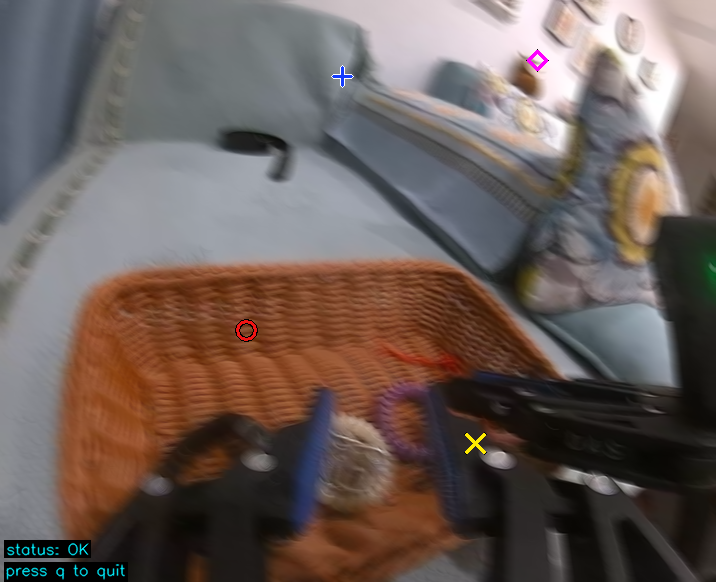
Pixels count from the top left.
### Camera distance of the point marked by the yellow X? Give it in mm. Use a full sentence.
The distance from the camera to the point marked by the yellow X is 84 mm.

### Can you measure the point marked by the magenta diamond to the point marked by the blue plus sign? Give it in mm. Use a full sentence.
A string stretched from the point marked by the magenta diamond to the point marked by the blue plus sign would measure 1078 mm.

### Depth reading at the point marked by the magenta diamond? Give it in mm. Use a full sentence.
From the look of it, the point marked by the magenta diamond is 1254 mm from the camera.

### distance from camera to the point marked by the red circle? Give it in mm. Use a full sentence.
The camera sees the point marked by the red circle at a depth of 228 mm.

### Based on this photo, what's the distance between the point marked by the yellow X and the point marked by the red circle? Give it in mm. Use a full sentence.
The Euclidean distance from the point marked by the yellow X to the point marked by the red circle measures 181 mm.

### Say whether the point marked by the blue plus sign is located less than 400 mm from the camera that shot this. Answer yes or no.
No

